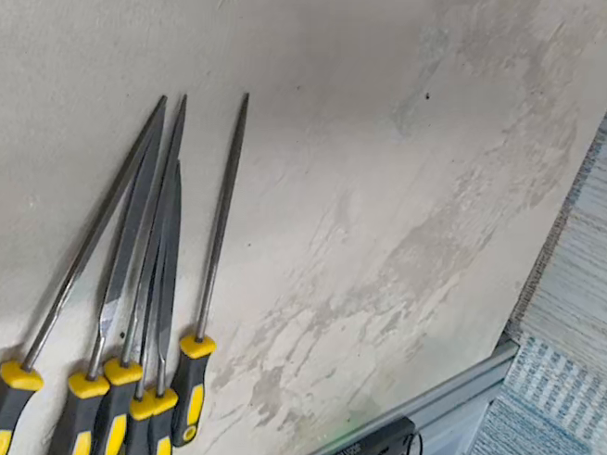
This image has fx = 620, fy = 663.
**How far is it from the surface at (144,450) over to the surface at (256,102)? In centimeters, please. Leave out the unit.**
16.4

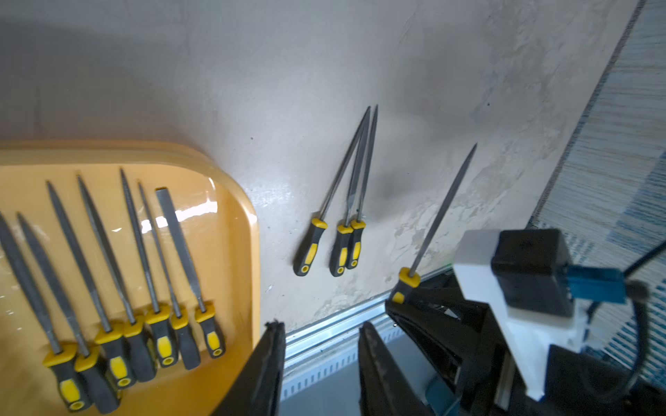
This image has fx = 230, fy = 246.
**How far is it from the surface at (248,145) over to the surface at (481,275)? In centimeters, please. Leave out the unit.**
17.5

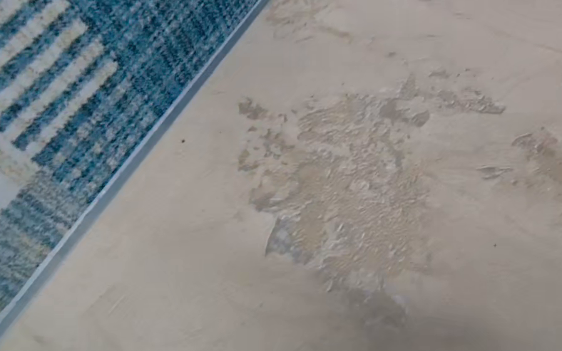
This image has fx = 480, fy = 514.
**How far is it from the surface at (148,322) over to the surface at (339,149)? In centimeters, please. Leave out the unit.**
10.9

